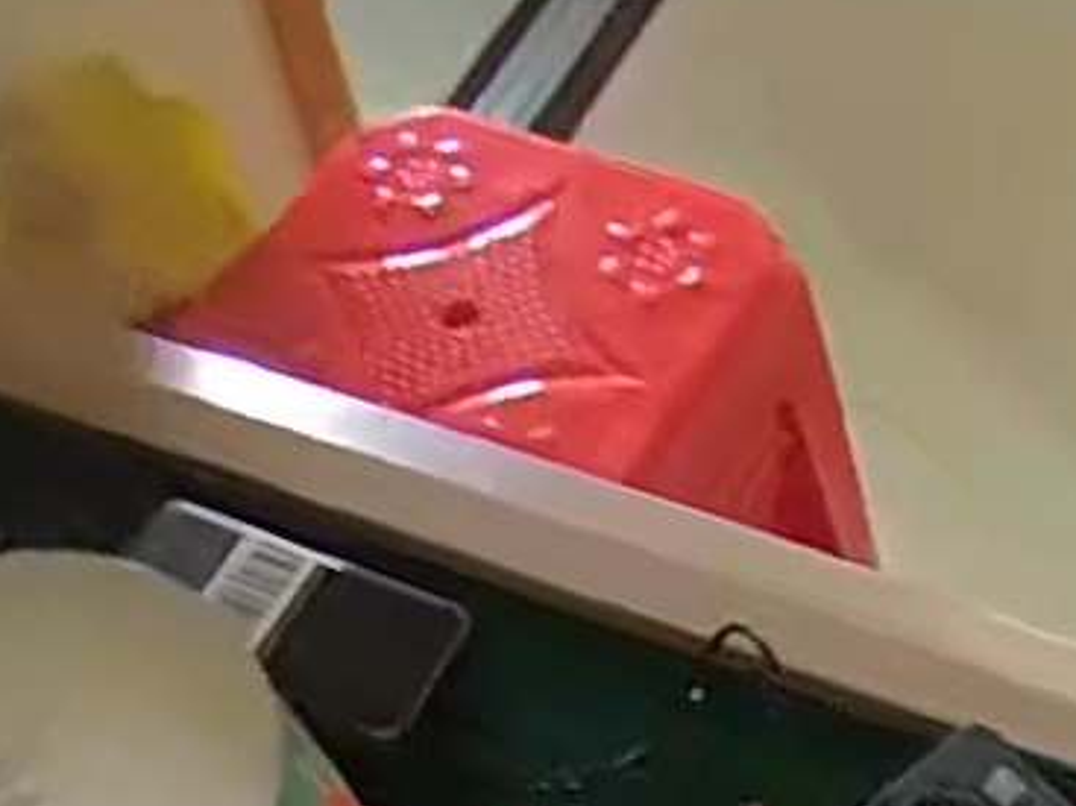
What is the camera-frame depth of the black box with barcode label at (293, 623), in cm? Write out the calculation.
Opposite edges: (122, 548), (445, 673)
True span across the line of sight: about 12.2 cm
Span in the image = sqrt((445 - 122)^2 + (673 - 548)^2) = 346 px
Focal length: about 1830 px
Depth = focal length * true span / span in the image = 1830 * 12.2 / 346 = 64.5 cm
